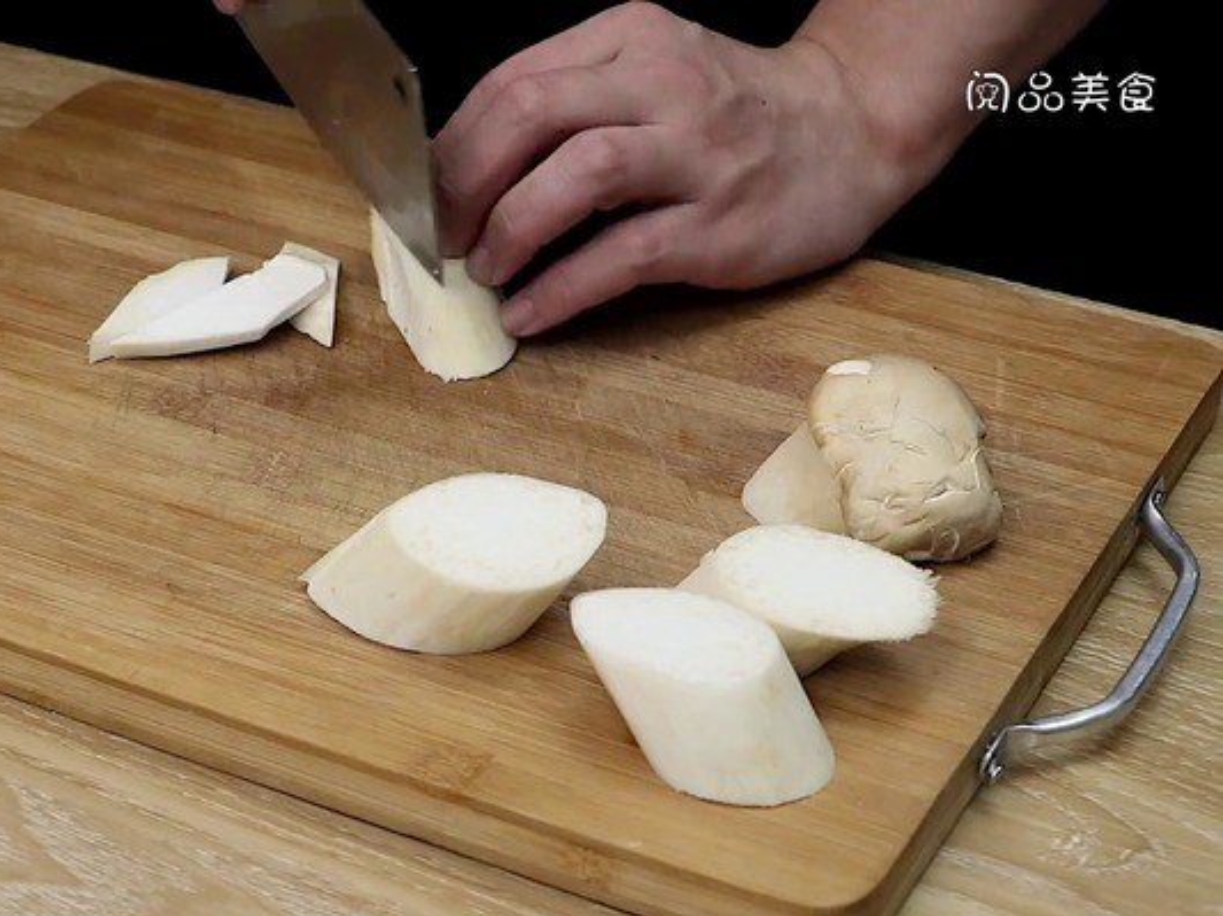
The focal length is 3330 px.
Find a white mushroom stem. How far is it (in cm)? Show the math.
Pixel: (460, 563)
Opposite edges: (317, 604), (606, 519)
Span in pixels = √((606 - 317)² + (604 - 519)²) = 301 px
Real span ≈ 7.9 cm
Depth = focal length · real span / span in pixels = 3330 · 7.9 / 301 = 87.4 cm
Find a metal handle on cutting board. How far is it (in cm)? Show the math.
Pixel: (1136, 669)
Opposite edges: (992, 783), (1192, 549)
Span in pixels = √((1192 - 992)² + (783 - 549)²) = 308 px
Real span ≈ 8.0 cm
Depth = focal length · real span / span in pixels = 3330 · 8.0 / 308 = 86.5 cm
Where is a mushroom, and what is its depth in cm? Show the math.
Pixel: (884, 462)
Opposite edges: (776, 448), (992, 478)
Span in pixels = √((992 - 776)² + (478 - 448)²) = 218 px
Real span ≈ 5.9 cm
Depth = focal length · real span / span in pixels = 3330 · 5.9 / 218 = 90.1 cm
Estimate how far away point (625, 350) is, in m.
1.01
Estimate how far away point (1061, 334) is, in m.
1.01
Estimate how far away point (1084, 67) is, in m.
1.17
